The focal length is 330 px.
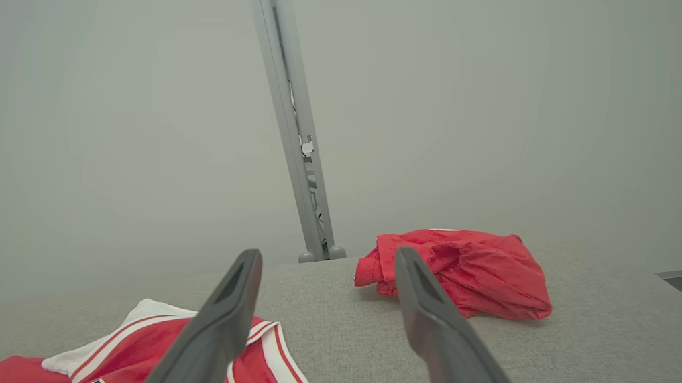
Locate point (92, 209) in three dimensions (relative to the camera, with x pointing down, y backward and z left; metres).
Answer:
(0.041, -0.730, 0.580)

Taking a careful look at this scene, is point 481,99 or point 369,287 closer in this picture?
point 369,287

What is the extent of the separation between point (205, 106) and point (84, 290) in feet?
1.920

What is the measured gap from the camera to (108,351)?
0.799 feet

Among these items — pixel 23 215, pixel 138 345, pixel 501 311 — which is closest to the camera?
pixel 138 345

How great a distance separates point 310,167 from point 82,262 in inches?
24.53

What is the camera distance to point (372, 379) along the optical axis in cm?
24.0

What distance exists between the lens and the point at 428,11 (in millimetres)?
641

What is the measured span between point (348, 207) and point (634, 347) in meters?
0.550

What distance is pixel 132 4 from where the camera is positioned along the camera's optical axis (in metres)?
0.626

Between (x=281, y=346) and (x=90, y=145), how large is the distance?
680mm

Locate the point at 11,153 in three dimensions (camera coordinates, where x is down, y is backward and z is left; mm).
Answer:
(-89, -691, 737)

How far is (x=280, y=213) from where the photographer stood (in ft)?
2.419

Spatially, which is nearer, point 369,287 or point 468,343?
point 468,343

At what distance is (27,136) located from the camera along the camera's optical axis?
0.683 meters

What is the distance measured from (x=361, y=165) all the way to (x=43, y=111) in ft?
2.238

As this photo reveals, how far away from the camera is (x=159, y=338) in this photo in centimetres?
25.4

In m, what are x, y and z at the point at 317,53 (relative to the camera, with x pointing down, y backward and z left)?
(-0.263, -0.664, 0.047)

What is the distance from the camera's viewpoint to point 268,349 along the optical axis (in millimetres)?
281

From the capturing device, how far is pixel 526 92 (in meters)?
0.675

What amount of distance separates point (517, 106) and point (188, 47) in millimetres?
649

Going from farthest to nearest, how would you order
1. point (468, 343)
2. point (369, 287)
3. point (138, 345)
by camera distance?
point (369, 287), point (138, 345), point (468, 343)

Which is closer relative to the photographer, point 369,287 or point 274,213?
point 369,287
